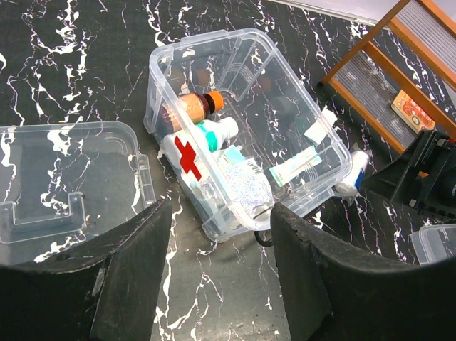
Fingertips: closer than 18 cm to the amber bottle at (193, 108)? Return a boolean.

False

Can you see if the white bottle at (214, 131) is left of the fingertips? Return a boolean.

True

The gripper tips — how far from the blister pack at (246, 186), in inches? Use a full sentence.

The blister pack at (246, 186) is located 8.1 in from the end effector's fingertips.

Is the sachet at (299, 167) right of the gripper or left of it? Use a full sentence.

Relative to the gripper, the sachet at (299, 167) is on the right.

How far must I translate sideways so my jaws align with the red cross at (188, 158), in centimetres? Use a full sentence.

In the left-right direction, the red cross at (188, 158) is displaced from the claw by 3.8 cm left.

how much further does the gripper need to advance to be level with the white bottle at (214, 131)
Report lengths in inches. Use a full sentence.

Along where the gripper points, the separation between its tips and the white bottle at (214, 131) is 7.7 in.

